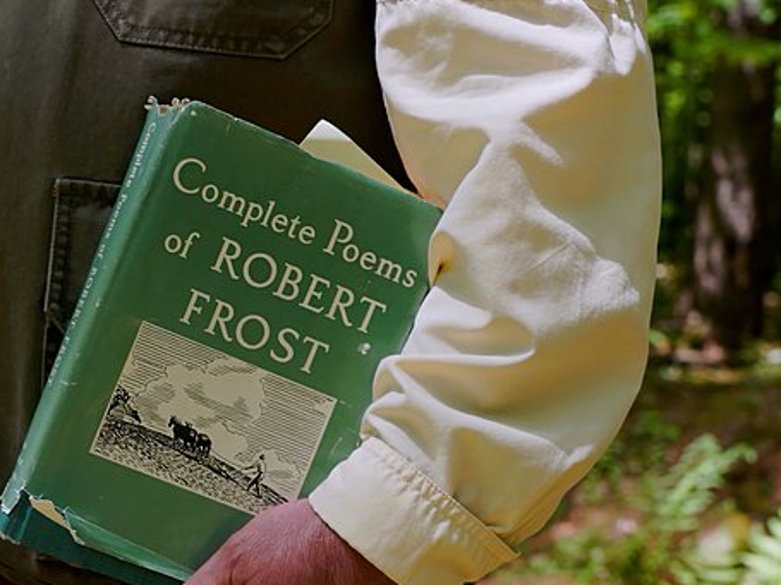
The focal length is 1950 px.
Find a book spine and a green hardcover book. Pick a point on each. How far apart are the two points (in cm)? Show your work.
Book spine: pixel (84, 304), depth ~ 89.9 cm
Green hardcover book: pixel (215, 349), depth ~ 89.8 cm
Offset across the image ~ 6.4 cm
Depth offset = 89.9 - 89.8 = 0.1 cm
Straight-line distance = sqrt(offset across the image**2 + depth offset**2) = sqrt(6.4**2 + 0.1**2) = 6.4 cm
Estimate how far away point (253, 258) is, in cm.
89.7
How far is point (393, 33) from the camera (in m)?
0.885
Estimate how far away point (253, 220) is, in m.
0.893
